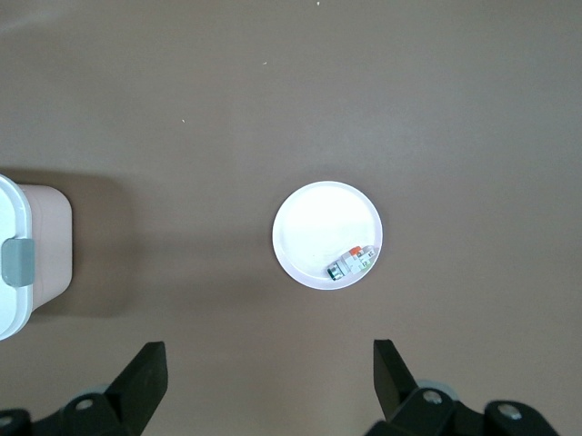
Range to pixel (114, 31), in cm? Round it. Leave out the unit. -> 58
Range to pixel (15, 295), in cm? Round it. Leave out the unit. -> 47
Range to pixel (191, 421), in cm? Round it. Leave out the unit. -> 65
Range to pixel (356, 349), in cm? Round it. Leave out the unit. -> 63
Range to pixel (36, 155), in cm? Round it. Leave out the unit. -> 61
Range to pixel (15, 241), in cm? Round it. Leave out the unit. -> 46
